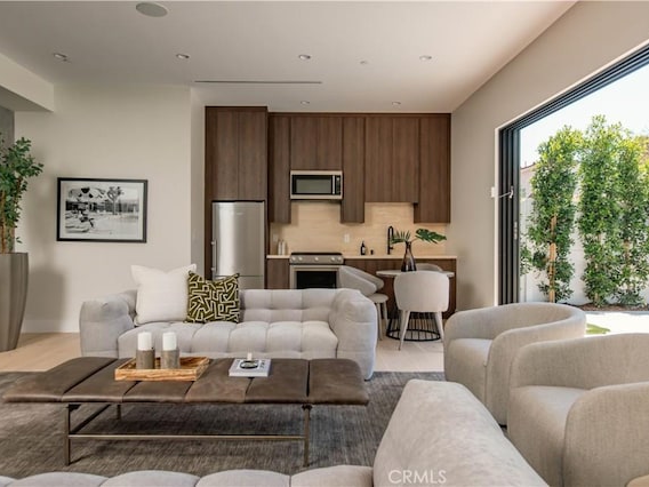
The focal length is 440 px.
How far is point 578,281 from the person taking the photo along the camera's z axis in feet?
14.4

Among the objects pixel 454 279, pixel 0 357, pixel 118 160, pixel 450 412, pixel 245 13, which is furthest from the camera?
pixel 454 279

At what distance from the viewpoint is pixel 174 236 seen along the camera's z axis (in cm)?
506

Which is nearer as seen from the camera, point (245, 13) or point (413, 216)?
point (245, 13)

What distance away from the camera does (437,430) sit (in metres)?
0.89

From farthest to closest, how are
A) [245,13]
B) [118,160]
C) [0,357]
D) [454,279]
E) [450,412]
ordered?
[454,279] → [118,160] → [0,357] → [245,13] → [450,412]

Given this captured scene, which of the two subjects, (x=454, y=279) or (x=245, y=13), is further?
(x=454, y=279)

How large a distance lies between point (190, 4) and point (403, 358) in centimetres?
342

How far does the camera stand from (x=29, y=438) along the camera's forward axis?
233 centimetres

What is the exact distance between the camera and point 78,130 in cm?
500

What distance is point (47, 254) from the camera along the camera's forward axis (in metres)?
4.99

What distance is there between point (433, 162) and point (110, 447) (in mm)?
5286

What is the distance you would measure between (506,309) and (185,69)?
3.76 metres

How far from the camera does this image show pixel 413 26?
140 inches

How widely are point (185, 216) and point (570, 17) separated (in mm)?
4089

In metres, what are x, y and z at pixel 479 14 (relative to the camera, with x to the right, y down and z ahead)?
(1.17, -1.74, 3.36)

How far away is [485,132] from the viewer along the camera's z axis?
4.98 m

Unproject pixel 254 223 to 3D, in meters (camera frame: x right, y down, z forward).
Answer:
(-0.93, -0.26, 5.74)

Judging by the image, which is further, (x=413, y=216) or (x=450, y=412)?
(x=413, y=216)

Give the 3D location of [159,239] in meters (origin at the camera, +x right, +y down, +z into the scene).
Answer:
(-1.93, -0.05, 5.05)

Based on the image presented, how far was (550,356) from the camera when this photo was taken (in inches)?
78.2

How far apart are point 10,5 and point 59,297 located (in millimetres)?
3108

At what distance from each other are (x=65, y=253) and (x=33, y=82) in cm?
189
